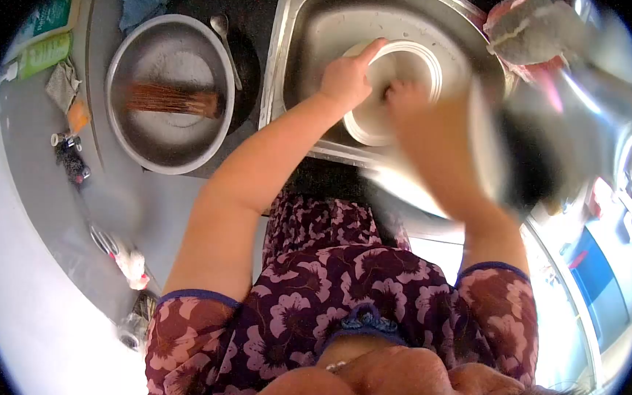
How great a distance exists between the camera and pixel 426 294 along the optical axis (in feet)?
0.605

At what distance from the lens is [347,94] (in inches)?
11.79

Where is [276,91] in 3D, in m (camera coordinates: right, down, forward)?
(-0.070, -0.191, 0.371)

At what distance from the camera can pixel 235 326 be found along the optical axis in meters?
0.151

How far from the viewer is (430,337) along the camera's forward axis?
146mm

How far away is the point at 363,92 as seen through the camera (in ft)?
1.020

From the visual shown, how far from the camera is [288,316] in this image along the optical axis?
0.179 meters

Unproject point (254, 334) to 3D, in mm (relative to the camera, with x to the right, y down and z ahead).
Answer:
(-50, 110, 153)

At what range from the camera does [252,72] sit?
388 mm

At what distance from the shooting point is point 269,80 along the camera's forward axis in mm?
356

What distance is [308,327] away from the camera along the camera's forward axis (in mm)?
180
